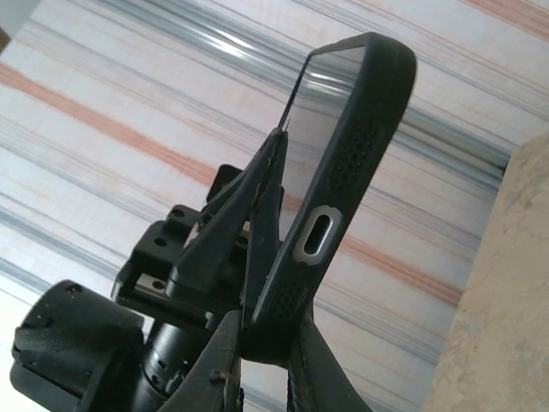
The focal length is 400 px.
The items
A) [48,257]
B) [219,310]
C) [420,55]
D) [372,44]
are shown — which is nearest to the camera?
[372,44]

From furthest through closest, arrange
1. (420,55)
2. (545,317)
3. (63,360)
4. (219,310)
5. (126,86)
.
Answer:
(126,86) > (420,55) > (545,317) > (63,360) > (219,310)

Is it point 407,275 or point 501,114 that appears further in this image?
point 407,275

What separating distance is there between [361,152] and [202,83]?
720 mm

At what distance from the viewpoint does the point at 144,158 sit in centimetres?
71.1

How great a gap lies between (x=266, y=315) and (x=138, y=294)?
122mm

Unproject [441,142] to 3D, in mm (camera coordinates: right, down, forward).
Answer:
(309, -119, 739)

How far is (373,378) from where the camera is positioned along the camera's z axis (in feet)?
2.199

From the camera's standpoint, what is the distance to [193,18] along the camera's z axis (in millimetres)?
741

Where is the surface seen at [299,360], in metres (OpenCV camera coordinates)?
(0.005, 0.031, 0.080)

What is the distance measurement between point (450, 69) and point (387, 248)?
311 millimetres

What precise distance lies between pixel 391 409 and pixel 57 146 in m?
0.739

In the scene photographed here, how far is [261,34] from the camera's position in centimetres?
72.1

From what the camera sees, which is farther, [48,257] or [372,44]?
[48,257]

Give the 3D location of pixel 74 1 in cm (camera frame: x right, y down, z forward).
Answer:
(-39.6, -40.5, 75.9)

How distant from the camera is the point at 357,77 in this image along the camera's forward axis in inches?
3.09

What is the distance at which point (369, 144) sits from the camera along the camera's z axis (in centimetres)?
8.0

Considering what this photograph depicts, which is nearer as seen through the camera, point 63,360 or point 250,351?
point 250,351

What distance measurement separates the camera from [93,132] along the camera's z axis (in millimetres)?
713

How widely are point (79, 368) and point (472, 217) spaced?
69.6 cm

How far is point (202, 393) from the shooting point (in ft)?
0.215

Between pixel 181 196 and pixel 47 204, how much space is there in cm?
23.3

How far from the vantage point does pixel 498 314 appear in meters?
0.534
